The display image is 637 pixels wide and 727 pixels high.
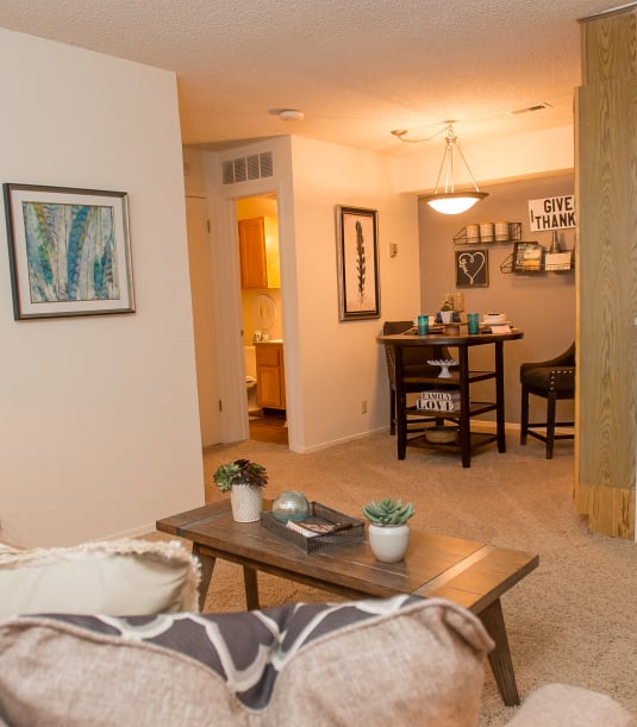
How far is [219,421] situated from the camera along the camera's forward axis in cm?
605

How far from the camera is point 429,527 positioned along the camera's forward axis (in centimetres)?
356

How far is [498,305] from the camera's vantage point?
6.15 metres

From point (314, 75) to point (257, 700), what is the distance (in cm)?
380

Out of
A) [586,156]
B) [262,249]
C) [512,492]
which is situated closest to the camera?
[586,156]

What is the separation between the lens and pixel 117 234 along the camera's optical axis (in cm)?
352

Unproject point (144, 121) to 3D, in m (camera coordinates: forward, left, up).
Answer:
(3.65, 0.90, 1.25)

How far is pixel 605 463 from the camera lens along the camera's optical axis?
3.34 metres

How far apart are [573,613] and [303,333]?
10.9ft

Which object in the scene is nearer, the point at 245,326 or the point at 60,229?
the point at 60,229

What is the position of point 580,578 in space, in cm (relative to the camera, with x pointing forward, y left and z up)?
(285, -109, -90)

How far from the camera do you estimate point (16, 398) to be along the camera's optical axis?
3189 mm

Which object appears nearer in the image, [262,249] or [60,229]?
[60,229]

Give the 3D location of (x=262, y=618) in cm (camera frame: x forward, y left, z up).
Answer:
(77, 6, -28)

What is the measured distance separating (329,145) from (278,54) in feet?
6.93

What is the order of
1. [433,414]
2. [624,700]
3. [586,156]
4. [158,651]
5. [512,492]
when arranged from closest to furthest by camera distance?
1. [158,651]
2. [624,700]
3. [586,156]
4. [512,492]
5. [433,414]

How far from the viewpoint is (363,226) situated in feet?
19.7

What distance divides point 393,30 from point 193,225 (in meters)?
2.84

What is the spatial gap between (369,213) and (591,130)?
2.93 meters

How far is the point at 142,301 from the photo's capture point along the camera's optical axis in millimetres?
3669

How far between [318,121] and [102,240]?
7.04ft

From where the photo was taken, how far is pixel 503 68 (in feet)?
13.0

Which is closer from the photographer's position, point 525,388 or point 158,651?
point 158,651
